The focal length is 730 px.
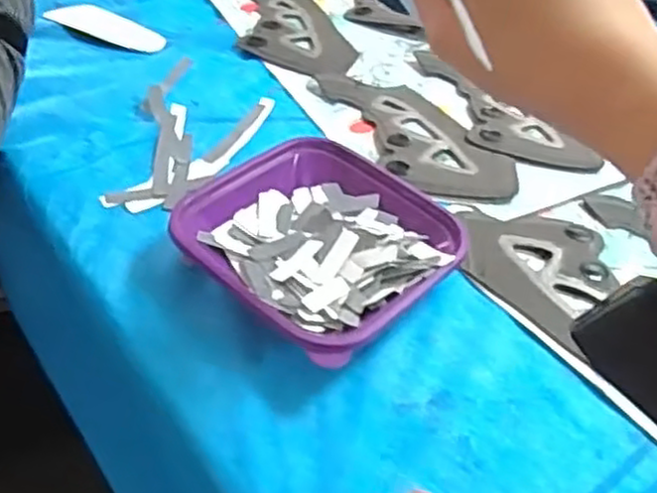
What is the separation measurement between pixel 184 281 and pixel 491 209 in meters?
0.265

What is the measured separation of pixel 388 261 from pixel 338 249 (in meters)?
0.037

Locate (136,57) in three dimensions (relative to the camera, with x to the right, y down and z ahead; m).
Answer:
(-0.192, -0.189, 0.705)

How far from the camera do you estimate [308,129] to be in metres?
0.665

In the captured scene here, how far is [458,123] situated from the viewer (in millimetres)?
685

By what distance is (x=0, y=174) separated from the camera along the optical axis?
58.7 cm

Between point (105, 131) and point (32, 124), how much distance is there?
6.3cm

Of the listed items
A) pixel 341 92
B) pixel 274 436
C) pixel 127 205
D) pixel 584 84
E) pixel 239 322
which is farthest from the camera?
pixel 341 92

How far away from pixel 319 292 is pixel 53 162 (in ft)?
0.845

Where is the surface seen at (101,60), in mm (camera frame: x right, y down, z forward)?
(-225, -185, 698)

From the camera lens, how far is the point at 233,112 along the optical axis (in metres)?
0.666

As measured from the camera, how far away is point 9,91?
0.557m

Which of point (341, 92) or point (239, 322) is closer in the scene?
point (239, 322)

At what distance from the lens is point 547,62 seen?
0.798ft

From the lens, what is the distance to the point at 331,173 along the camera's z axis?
0.596 meters

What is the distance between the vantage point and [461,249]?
1.756 feet

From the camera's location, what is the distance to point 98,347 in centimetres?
51.8

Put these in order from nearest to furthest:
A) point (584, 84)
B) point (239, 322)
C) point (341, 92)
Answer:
1. point (584, 84)
2. point (239, 322)
3. point (341, 92)

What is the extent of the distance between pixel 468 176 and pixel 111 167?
30.7 cm

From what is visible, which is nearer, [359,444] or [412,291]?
[359,444]

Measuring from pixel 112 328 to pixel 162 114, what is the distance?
222 millimetres

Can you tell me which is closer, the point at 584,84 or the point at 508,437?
the point at 584,84

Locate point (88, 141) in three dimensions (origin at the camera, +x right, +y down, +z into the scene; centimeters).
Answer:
(-20.9, -9.2, 61.6)
